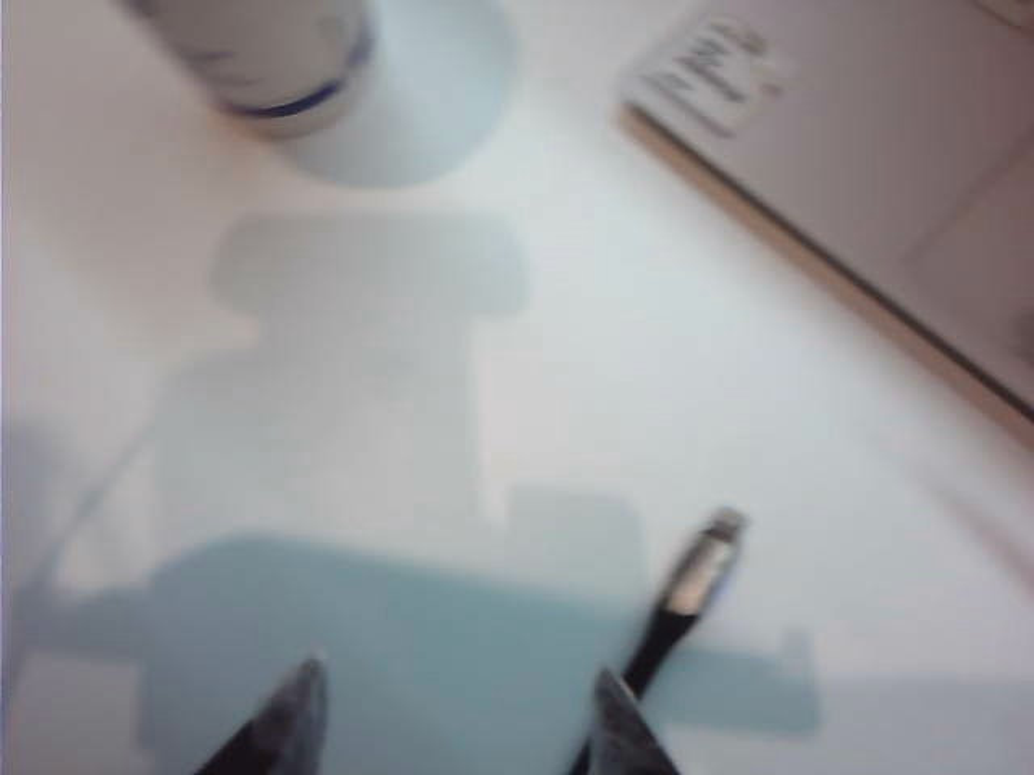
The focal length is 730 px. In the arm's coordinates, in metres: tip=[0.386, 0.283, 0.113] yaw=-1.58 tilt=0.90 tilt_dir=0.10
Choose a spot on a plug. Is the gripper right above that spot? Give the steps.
Plug: at (703, 572)
Going straight down, the gripper lands at: (536, 660)
Offset right in the image ≈ 0.039 m
Offset up in the image ≈ 0.020 m
Image right, in the arm's axes = (cos(yaw), sin(yaw)) = (cos(-1.58), sin(-1.58)) = (-0.009, -1.000)
Image up, in the arm's axes = (-sin(yaw), cos(yaw)) = (1.000, -0.009)
Move = offset right × image right + offset up × image up = 0.039 × (-0.009, -1.000) + 0.020 × (1.000, -0.009) = (0.020, -0.039) m
Target = tip + move = (0.386, 0.283) + (0.020, -0.039) = (0.406, 0.244) m
Distance to move = √(0.020² + (-0.039)²) = 0.044 m
Lined up (within 0.02 m)? 0.044 ≥ 0.02, so no
